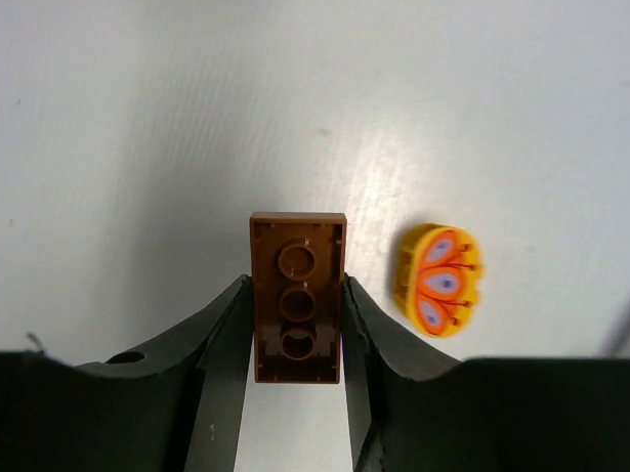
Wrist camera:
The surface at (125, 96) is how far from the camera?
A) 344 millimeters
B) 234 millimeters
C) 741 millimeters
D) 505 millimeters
B
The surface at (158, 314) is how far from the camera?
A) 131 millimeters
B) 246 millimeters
B
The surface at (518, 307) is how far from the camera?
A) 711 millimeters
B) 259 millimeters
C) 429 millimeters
B
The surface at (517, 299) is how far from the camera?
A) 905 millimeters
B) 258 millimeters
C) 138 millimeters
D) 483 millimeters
B
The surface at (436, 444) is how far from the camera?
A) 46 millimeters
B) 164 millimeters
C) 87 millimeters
A
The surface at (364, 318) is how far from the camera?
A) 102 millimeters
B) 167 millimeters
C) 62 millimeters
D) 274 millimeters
A
